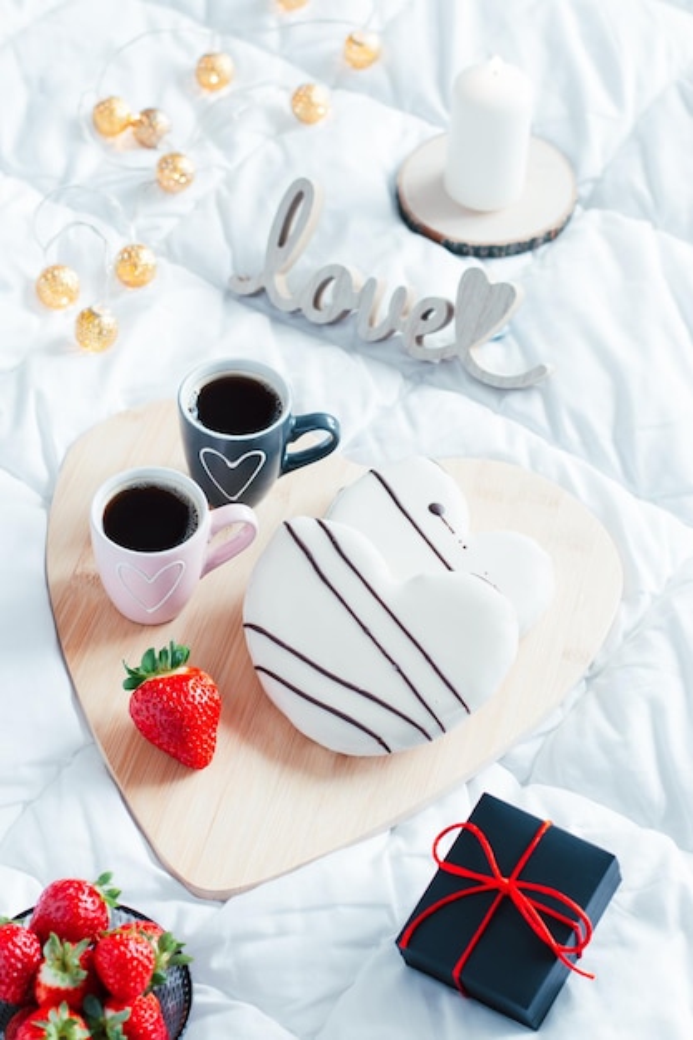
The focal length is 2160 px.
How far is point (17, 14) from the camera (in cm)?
143.2
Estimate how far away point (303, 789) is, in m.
1.063
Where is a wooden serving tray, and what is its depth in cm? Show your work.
Position in the image: (256, 741)
Endpoints: (82, 701), (610, 622)
Apparent span = sqrt((610 - 82)^2 + (701 - 622)^2) = 534 px
Actual span: about 27.1 cm
Depth = focal length * actual span / apparent span = 2160 * 27.1 / 534 = 109.6 cm
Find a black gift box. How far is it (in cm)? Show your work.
Position in the image: (506, 931)
Endpoints: (457, 987), (562, 831)
Apparent span = sqrt((562 - 457)^2 + (987 - 831)^2) = 188 px
Actual span: about 8.7 cm
Depth = focal length * actual span / apparent span = 2160 * 8.7 / 188 = 100.0 cm
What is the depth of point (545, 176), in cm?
136.8
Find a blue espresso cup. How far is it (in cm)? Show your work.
Position in the image: (245, 429)
Endpoints: (178, 391), (308, 464)
Apparent span = sqrt((308 - 178)^2 + (464 - 391)^2) = 149 px
Actual span: about 7.9 cm
Depth = focal length * actual span / apparent span = 2160 * 7.9 / 149 = 114.5 cm
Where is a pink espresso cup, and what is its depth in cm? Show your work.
Position in the image: (160, 540)
Endpoints: (100, 577), (240, 504)
Apparent span = sqrt((240 - 100)^2 + (577 - 504)^2) = 158 px
Actual span: about 8.0 cm
Depth = focal length * actual span / apparent span = 2160 * 8.0 / 158 = 109.4 cm
